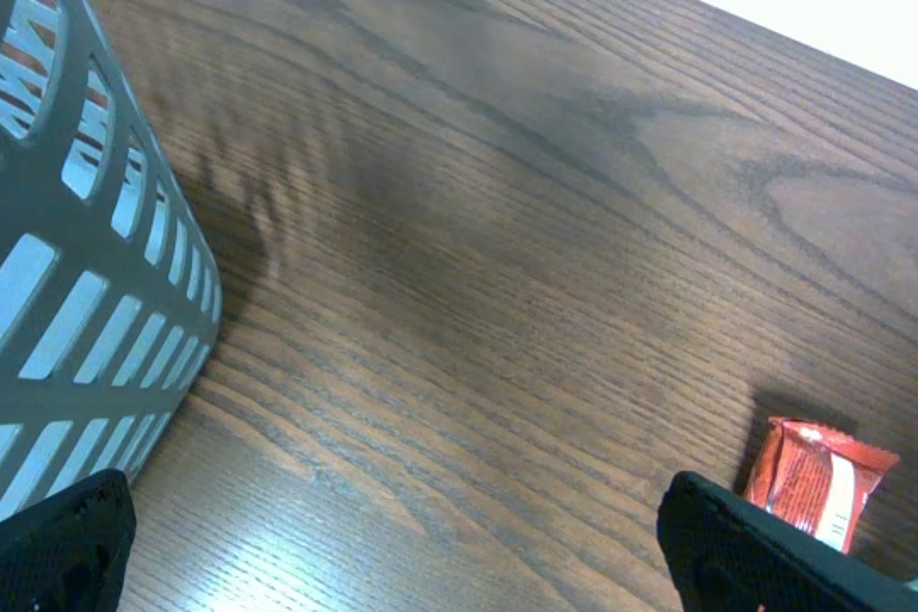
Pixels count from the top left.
From the lens, the orange wrapper is about 24.4 centimetres away.
Measured sideways from the fingers, the position of the orange wrapper is 19.1 centimetres right.
